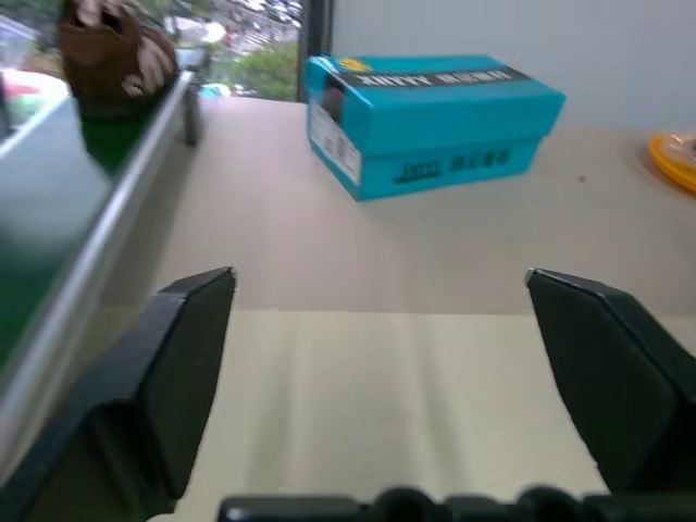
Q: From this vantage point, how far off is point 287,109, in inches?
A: 22.3
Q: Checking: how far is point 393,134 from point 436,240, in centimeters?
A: 9.6
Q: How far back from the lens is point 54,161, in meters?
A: 0.284
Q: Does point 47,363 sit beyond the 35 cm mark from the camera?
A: No
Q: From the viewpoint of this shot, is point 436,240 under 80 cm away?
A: Yes
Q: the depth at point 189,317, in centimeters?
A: 7.5
